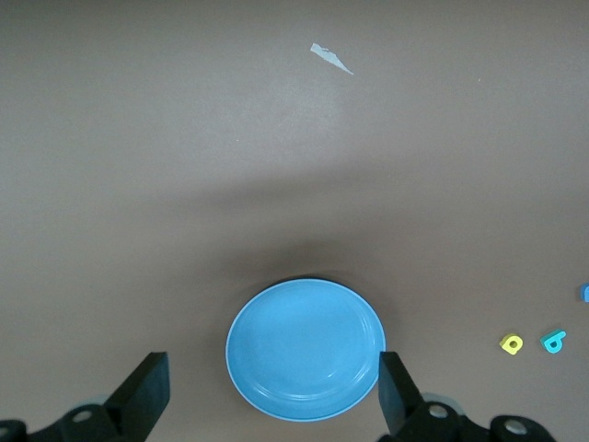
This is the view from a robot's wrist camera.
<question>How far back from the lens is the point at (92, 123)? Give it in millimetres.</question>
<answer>It's 393 millimetres away.</answer>
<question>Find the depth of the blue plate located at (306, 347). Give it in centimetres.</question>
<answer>Estimated at 45.8 centimetres.</answer>
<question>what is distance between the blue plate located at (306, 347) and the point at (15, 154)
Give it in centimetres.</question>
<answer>I get 40.9 centimetres.</answer>
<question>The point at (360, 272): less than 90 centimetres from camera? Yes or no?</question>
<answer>yes</answer>
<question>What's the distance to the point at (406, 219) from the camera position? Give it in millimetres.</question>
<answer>434 millimetres or so.</answer>
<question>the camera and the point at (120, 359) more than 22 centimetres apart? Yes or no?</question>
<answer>yes</answer>
